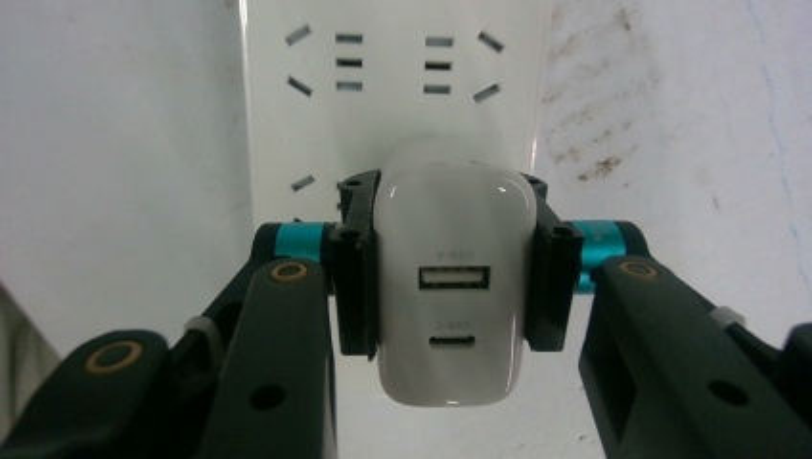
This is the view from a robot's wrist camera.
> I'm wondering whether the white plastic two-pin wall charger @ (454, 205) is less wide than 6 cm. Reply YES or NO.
YES
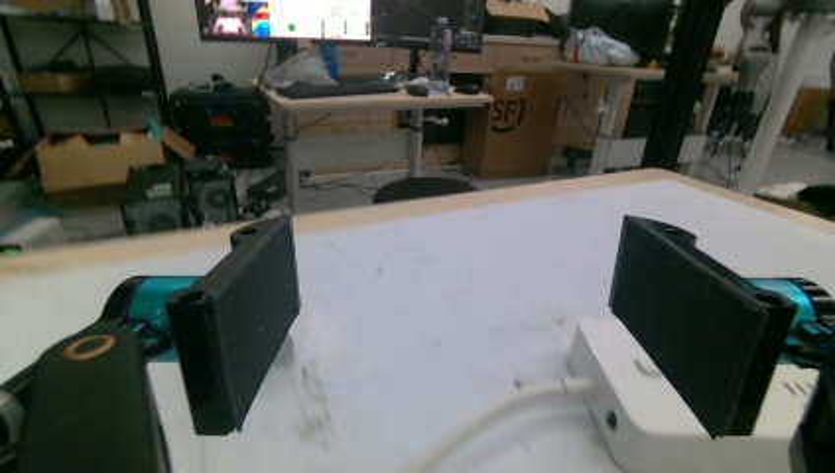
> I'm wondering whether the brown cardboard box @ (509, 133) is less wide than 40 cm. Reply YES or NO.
NO
